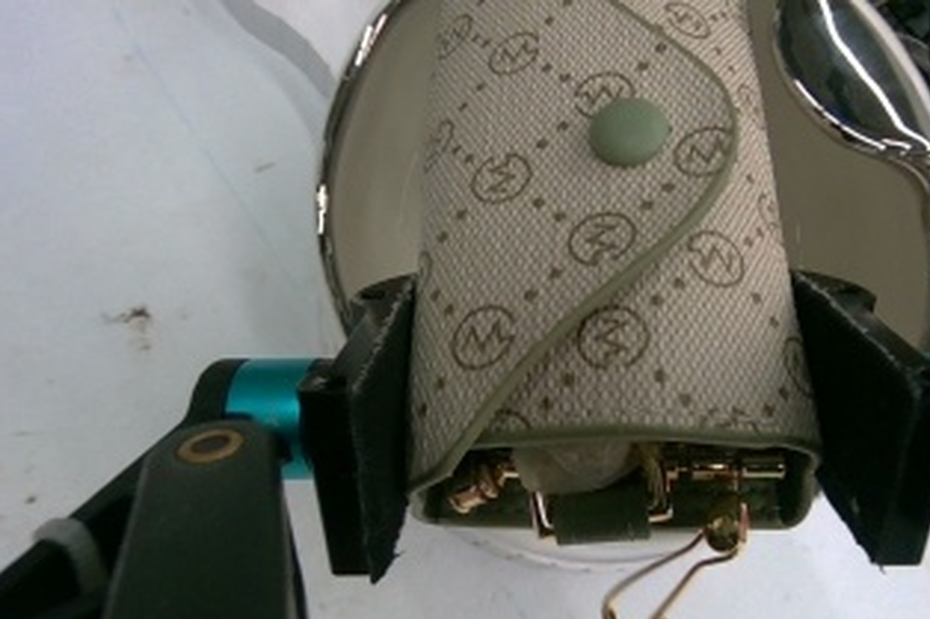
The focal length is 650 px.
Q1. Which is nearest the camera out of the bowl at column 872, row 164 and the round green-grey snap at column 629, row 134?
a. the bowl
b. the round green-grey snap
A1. b

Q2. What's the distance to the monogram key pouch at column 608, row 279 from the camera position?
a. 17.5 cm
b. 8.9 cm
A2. b

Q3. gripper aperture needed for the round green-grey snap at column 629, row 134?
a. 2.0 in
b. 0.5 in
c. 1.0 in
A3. b

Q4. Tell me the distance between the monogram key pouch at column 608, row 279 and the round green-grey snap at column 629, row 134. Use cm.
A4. 2.3 cm

